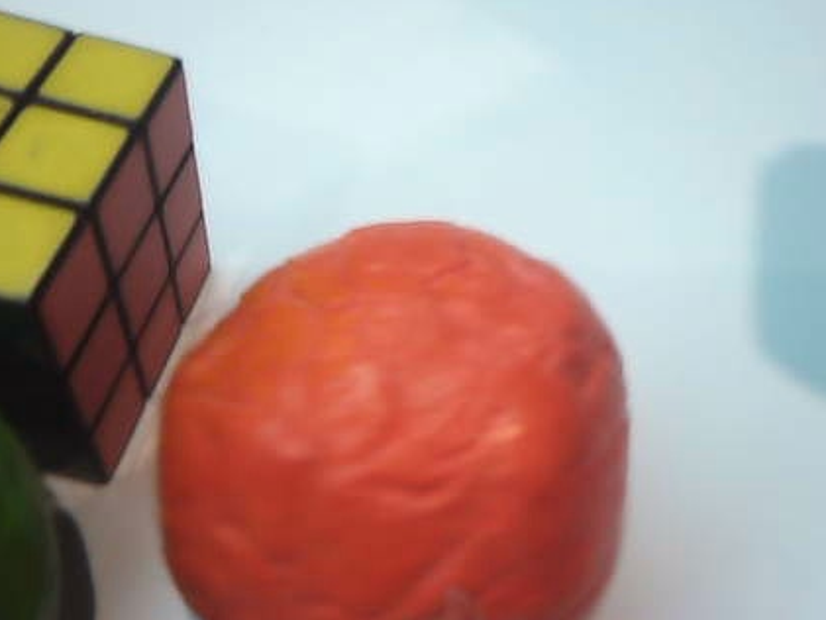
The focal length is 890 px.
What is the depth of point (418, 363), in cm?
11.5
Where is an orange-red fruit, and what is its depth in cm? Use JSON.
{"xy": [393, 438], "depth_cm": 11.1}
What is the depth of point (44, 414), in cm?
14.6
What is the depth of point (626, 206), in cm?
23.8
